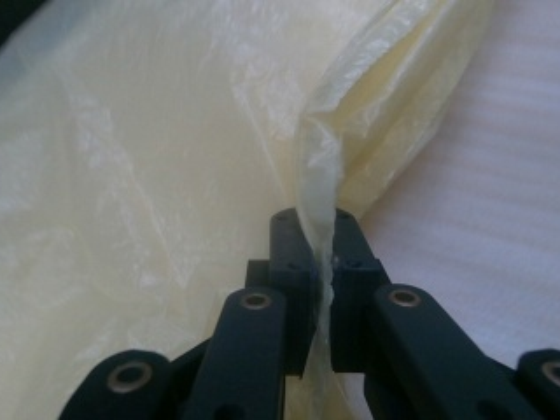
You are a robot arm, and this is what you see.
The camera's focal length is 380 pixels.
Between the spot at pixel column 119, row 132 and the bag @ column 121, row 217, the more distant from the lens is the spot at pixel column 119, row 132.
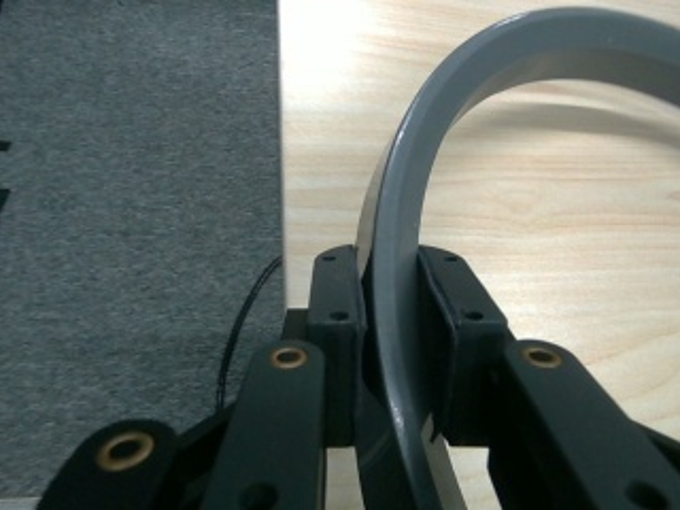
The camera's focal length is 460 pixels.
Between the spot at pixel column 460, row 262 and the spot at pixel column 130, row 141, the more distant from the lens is the spot at pixel column 130, row 141.
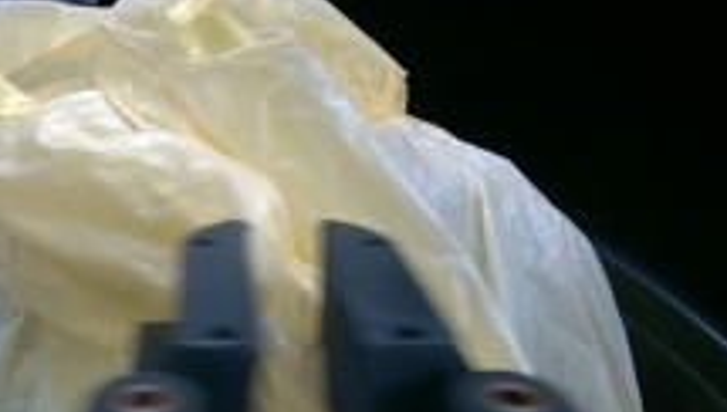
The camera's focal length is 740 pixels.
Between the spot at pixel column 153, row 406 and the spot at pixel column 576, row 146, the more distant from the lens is the spot at pixel column 576, row 146.
